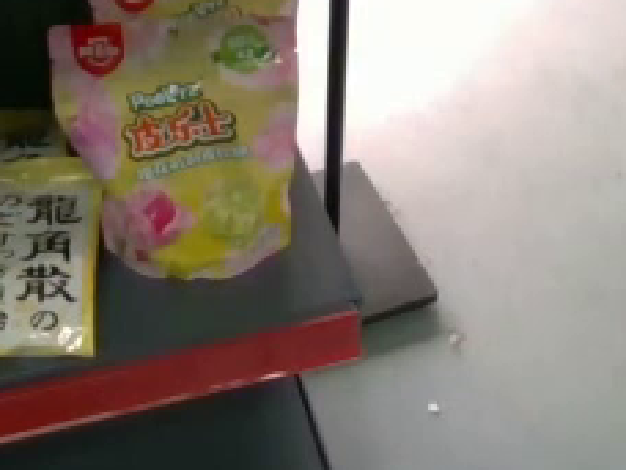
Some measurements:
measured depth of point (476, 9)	5.9 feet
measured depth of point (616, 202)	5.0 feet
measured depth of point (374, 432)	4.0 feet
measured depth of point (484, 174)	5.0 feet
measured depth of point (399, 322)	4.4 feet
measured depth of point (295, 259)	2.4 feet
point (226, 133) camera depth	2.1 feet
